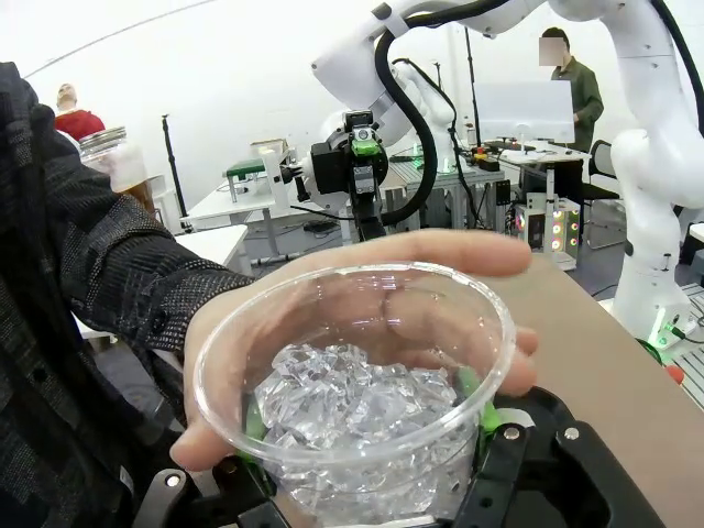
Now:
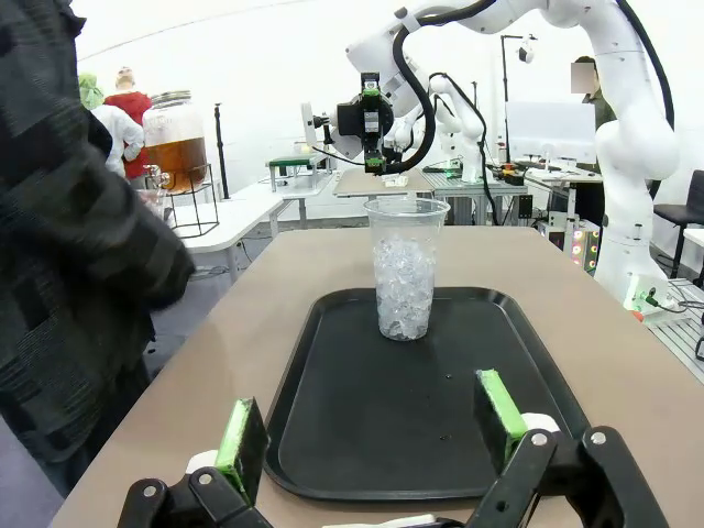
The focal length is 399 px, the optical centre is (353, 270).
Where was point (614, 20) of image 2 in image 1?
[647, 18]
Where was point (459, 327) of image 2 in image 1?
hidden
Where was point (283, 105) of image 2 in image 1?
[235, 103]
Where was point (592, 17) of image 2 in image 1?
[622, 14]
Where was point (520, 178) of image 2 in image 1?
[495, 163]
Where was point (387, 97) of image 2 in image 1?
[374, 128]
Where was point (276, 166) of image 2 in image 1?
[234, 175]
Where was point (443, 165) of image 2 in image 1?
[410, 152]
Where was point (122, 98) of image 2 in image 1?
[65, 119]
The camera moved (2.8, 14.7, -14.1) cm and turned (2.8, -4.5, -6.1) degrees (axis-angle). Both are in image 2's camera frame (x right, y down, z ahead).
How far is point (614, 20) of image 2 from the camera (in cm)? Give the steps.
In image 1: (647, 18)
Lens distortion: too large to triangulate
Depth ≈ 49.5 cm
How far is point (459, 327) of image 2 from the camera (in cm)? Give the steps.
In image 1: hidden, so can't triangulate
Depth ≈ 46.1 cm
